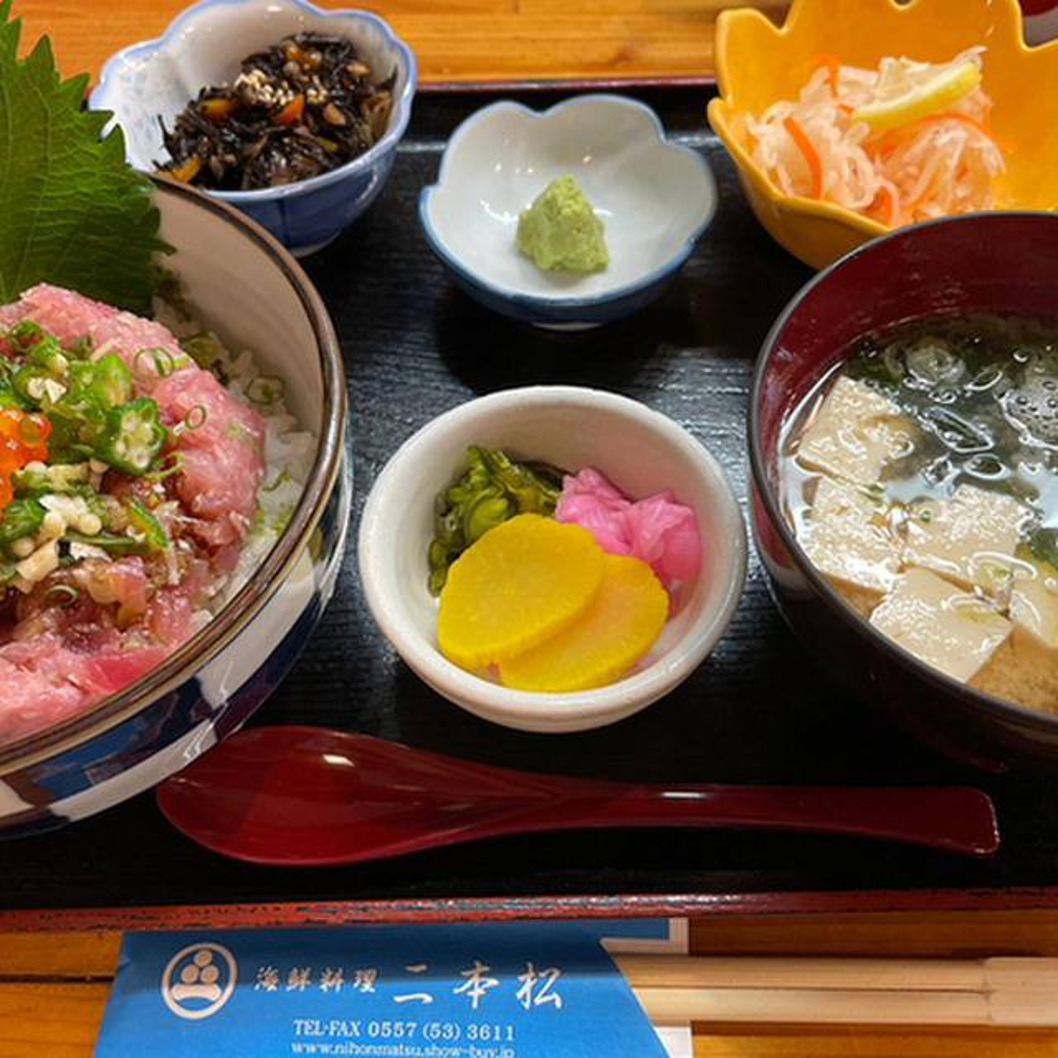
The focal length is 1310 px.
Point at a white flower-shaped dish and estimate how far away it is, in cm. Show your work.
Position in the image: (607, 177)
Opposite edges: (419, 214), (716, 197)
Apparent size = √((716 - 419)² + (214 - 197)²) = 297 px
Real size ≈ 8.9 cm
Depth = focal length × real size / apparent size = 1310 × 8.9 / 297 = 39.3 cm
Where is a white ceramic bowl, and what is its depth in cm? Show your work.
Position in the image: (567, 447)
Opposite edges: (359, 543), (743, 536)
Apparent size = √((743 - 359)² + (543 - 536)²) = 384 px
Real size ≈ 8.7 cm
Depth = focal length × real size / apparent size = 1310 × 8.7 / 384 = 29.7 cm
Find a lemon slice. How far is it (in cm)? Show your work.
Position in the image: (916, 91)
Opposite edges: (852, 114), (979, 70)
Apparent size = √((979 - 852)² + (114 - 70)²) = 134 px
Real size ≈ 3.7 cm
Depth = focal length × real size / apparent size = 1310 × 3.7 / 134 = 36.2 cm
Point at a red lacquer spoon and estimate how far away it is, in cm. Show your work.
Position in the image: (495, 800)
Opposite edges: (157, 794), (991, 814)
Apparent size = √((991 - 157)² + (814 - 794)²) = 834 px
Real size ≈ 17.8 cm
Depth = focal length × real size / apparent size = 1310 × 17.8 / 834 = 28.0 cm
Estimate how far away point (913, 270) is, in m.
0.302
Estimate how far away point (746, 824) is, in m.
0.279
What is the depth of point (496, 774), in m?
0.285
